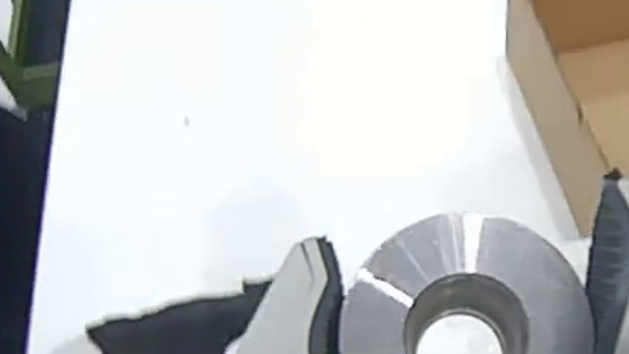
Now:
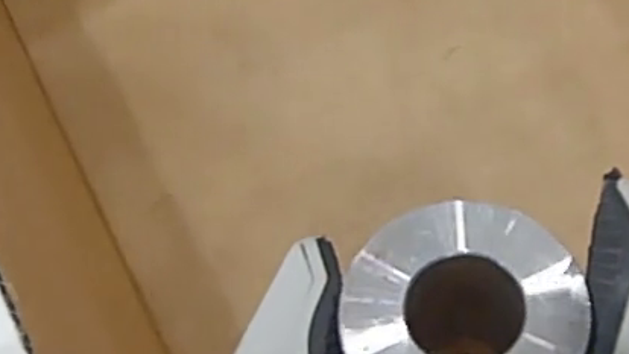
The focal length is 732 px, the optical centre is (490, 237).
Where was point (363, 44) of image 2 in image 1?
out of view
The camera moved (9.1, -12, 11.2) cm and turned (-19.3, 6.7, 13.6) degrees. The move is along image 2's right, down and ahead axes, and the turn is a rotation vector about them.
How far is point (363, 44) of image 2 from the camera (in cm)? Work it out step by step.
Match in image 1: out of view, so can't triangulate
Depth by eye ≈ 21.4 cm
